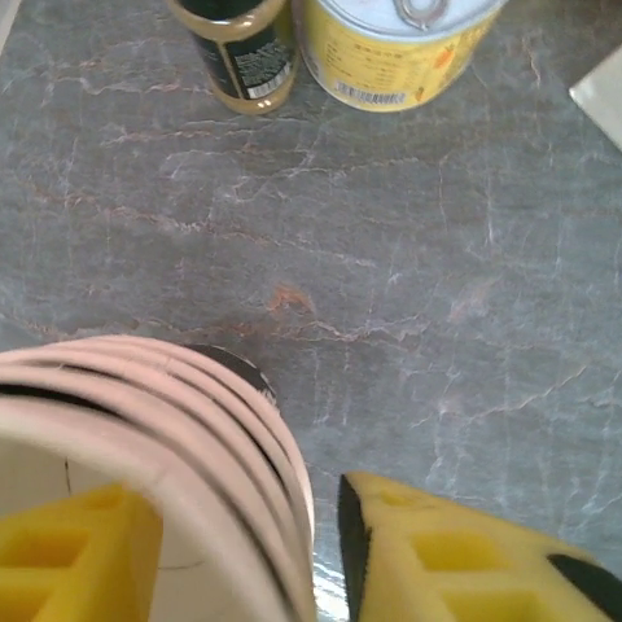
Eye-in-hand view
1. From fingertips to the can seen at (382, 55), what's the distance in m?
about 0.149 meters
